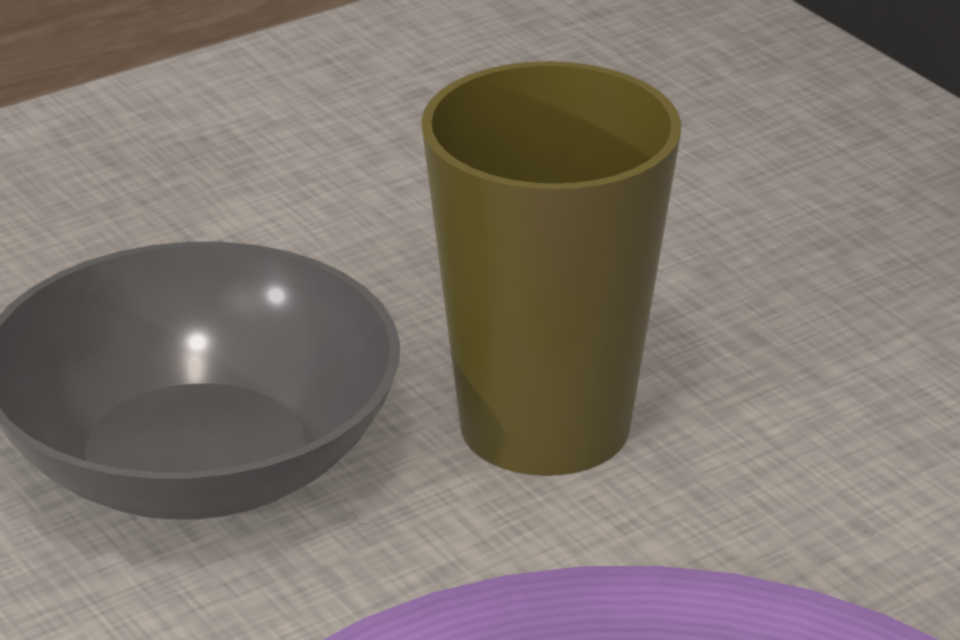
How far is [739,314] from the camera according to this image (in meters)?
0.916

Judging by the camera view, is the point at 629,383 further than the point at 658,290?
No

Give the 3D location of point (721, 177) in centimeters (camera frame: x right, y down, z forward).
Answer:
(8.6, -5.1, 99.1)

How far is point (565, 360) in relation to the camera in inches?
31.97

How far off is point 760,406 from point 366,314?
128 millimetres

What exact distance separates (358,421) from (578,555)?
0.249ft

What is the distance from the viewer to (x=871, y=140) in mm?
1013

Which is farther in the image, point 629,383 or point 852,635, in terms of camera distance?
point 629,383

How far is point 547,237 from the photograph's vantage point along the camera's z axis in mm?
783

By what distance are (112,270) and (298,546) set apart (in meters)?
0.119

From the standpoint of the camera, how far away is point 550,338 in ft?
2.645

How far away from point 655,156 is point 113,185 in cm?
26.7

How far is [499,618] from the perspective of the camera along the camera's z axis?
762 millimetres

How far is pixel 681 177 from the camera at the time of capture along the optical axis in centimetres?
99.1

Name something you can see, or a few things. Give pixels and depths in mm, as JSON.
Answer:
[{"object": "cup", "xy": [548, 253], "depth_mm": 786}]

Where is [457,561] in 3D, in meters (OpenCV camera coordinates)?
(-0.007, 0.070, 0.806)

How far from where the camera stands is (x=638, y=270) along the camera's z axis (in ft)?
2.641

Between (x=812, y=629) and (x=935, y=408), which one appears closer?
(x=812, y=629)
